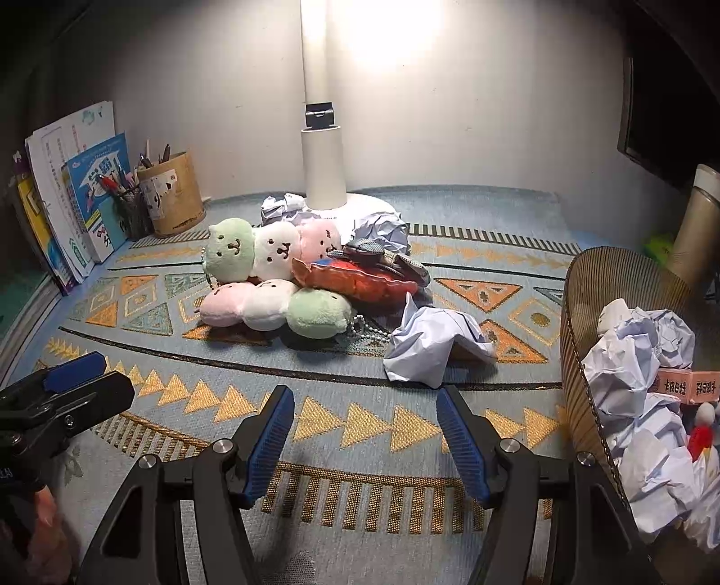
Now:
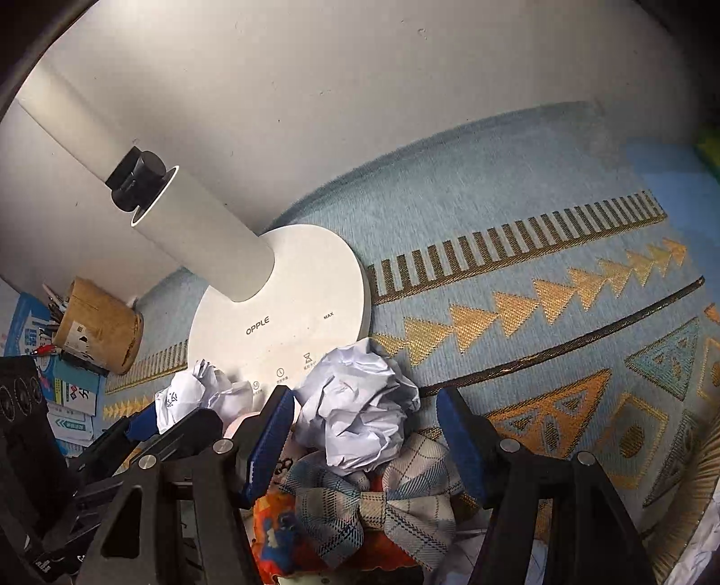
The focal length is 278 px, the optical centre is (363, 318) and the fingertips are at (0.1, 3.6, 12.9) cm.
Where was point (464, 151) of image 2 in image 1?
[466, 198]
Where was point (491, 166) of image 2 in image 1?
[479, 207]
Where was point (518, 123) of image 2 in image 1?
[502, 193]
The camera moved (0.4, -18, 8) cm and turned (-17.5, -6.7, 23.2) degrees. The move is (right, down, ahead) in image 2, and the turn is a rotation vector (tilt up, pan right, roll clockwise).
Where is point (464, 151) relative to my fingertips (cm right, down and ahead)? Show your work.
Match in image 1: (466, 198)
Lens distortion: too large to triangulate
Depth ~ 17.5 cm
Right of the camera ~ 7.7 cm
Down from the camera ~ -12.8 cm
Offset = (right, down, depth) - fingertips = (7.7, -12.8, 17.5) - (0.1, 3.6, 12.9) = (7.6, -16.4, 4.6) cm
Between the fingers? no
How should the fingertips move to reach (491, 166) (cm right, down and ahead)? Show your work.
Match in image 1: (479, 207)
Lens distortion: too large to triangulate
Depth ~ 17.1 cm
Right of the camera ~ 9.7 cm
Down from the camera ~ -11.6 cm
Offset = (right, down, depth) - fingertips = (9.7, -11.6, 17.1) - (0.1, 3.6, 12.9) = (9.6, -15.2, 4.2) cm
Between the fingers? no
